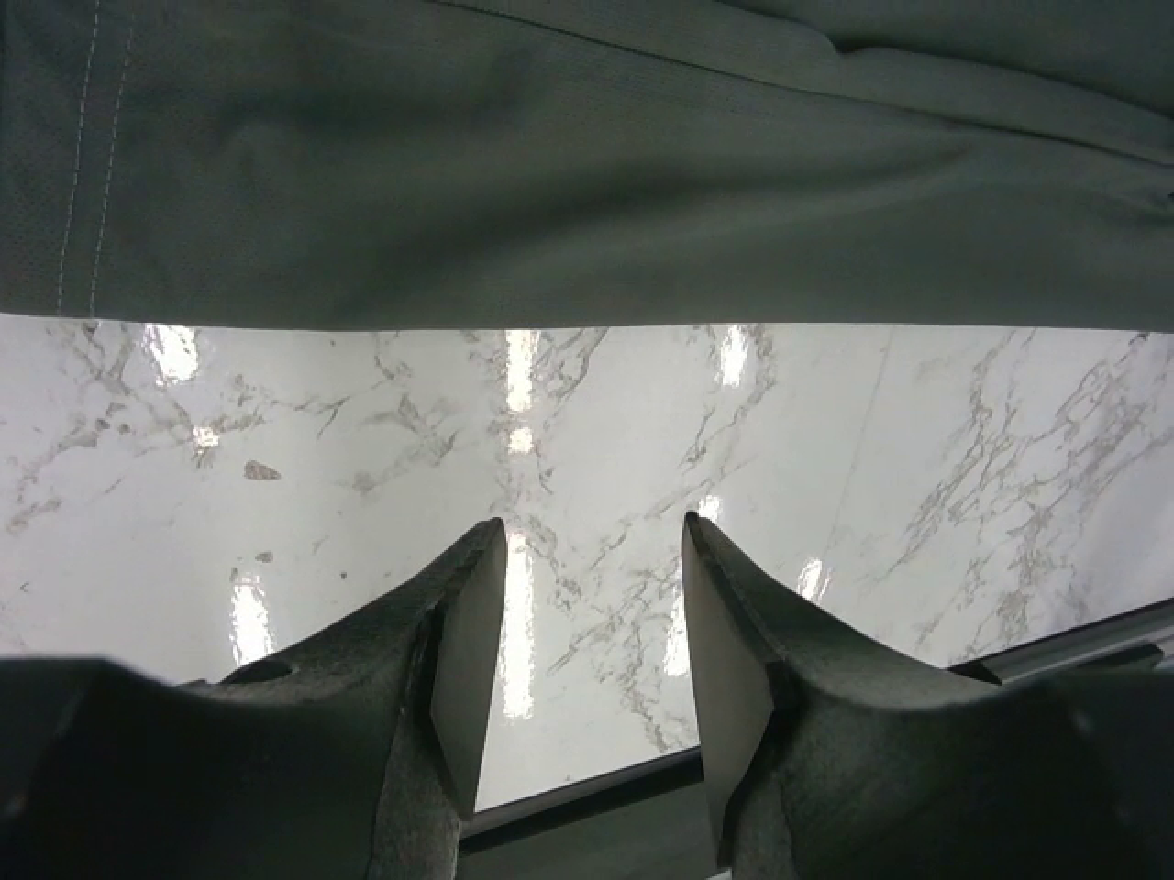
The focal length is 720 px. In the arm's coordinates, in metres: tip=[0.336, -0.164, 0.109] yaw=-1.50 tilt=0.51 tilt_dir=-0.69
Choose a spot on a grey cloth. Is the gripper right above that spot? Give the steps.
Grey cloth: at (243, 164)
Where the gripper would land: (481, 358)
Error right in the picture ≈ -0.056 m
Error up in the picture ≈ 0.063 m
Picture right, in the arm's axes = (cos(yaw), sin(yaw)) = (cos(-1.50), sin(-1.50)) = (0.071, -0.997)
Picture up, in the arm's axes = (-sin(yaw), cos(yaw)) = (0.997, 0.071)
Move = error right · picture right + error up · picture up = -0.056 · (0.071, -0.997) + 0.063 · (0.997, 0.071) = (0.059, 0.060) m
New position = tip + move = (0.336, -0.164) + (0.059, 0.060) = (0.395, -0.104) m
Distance to move = √(0.059² + 0.060²) = 0.084 m
Lined up (within 0.02 m)? 0.084 ≥ 0.02, so no
